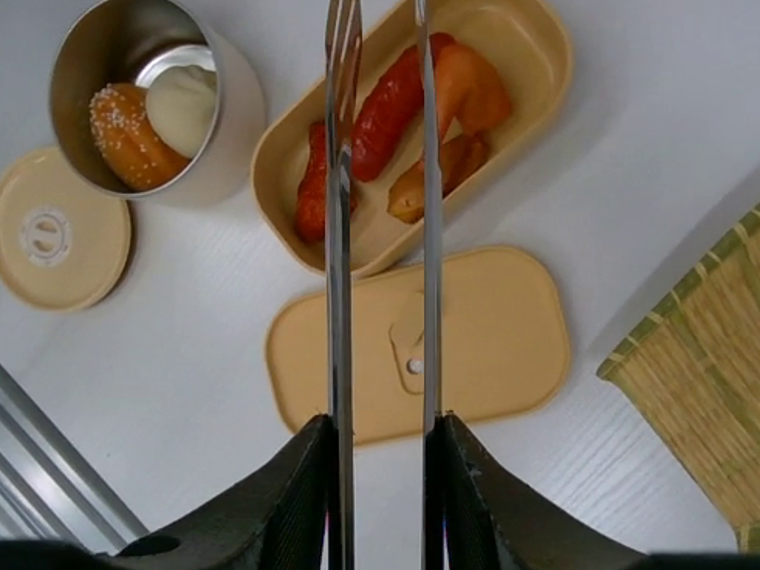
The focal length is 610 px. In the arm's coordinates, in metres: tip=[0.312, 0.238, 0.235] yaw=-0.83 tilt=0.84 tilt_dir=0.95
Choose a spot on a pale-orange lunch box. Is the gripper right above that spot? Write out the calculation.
Pale-orange lunch box: pixel (523, 27)
Going straight down, the gripper lands at: (472, 353)
Error right in the picture ≈ 0.028 m
Error up in the picture ≈ 0.187 m
Picture right, in the arm's axes = (cos(yaw), sin(yaw)) = (cos(-0.83), sin(-0.83)) = (0.675, -0.738)
Picture up, in the arm's axes = (-sin(yaw), cos(yaw)) = (0.738, 0.675)
Move = error right · picture right + error up · picture up = 0.028 · (0.675, -0.738) + 0.187 · (0.738, 0.675) = (0.157, 0.106) m
New position = tip + move = (0.312, 0.238) + (0.157, 0.106) = (0.469, 0.344) m
Length of the move = √(0.157² + 0.106²) = 0.189 m
Lined up (within 0.02 m)? 0.189 ≥ 0.02, so no
